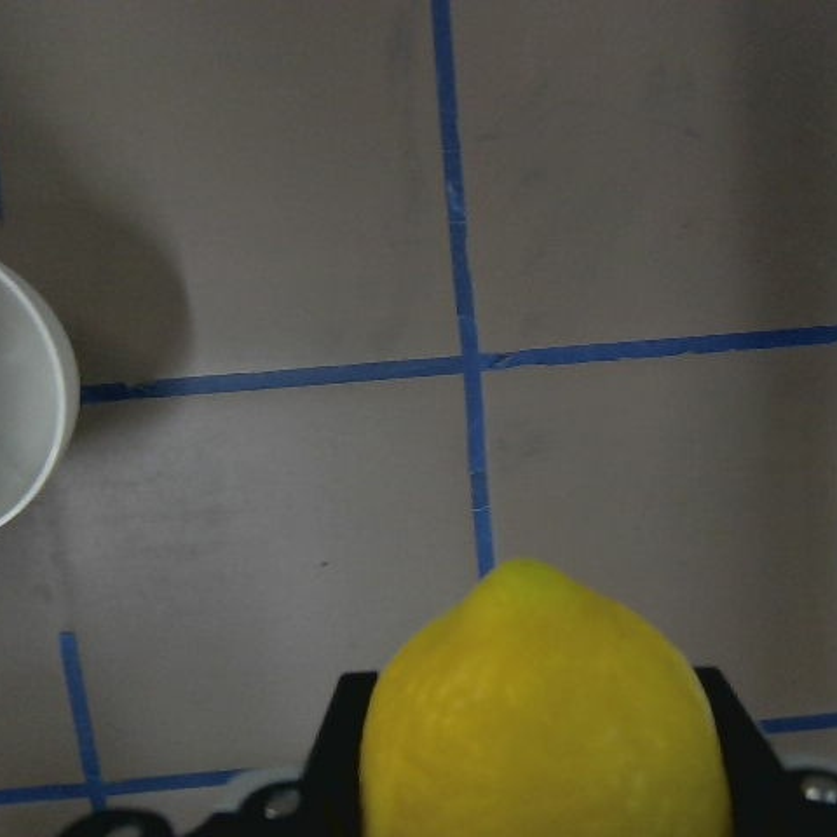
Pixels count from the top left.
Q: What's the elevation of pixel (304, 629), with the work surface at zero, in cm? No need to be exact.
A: Pixel (304, 629) is 0 centimetres above the work surface.
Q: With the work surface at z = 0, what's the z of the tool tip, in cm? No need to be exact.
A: To bring its tips level with the work surface, the hand must descend 30 centimetres.
